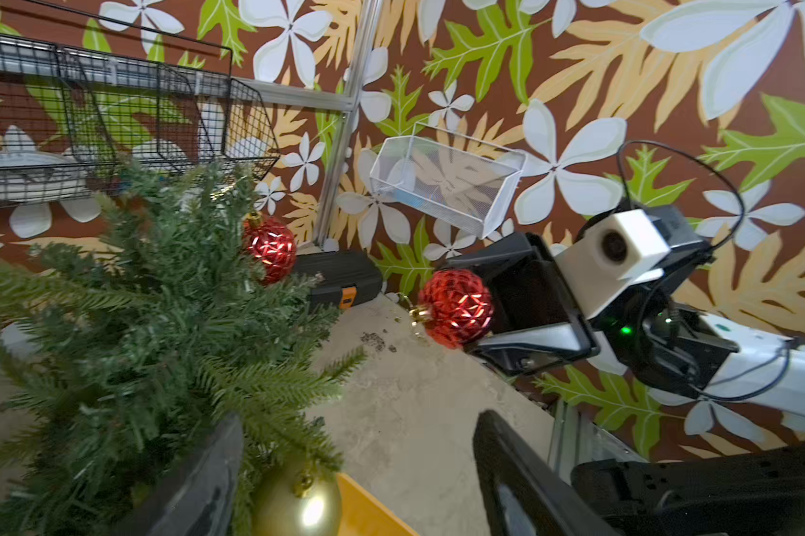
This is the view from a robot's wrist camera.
how far till the fingertips are even with the gold ornament at (299, 503)
Tell me briefly. Approx. 4.0 centimetres.
My fingers vs the gold ornament at (299, 503): how far apart, left to right? Answer in a sentence. It comes to 3.5 centimetres left.
how far is the gold ornament at (299, 503) off the gripper line vertically in the hand cam
Answer in a sentence. It's 11.8 centimetres down.
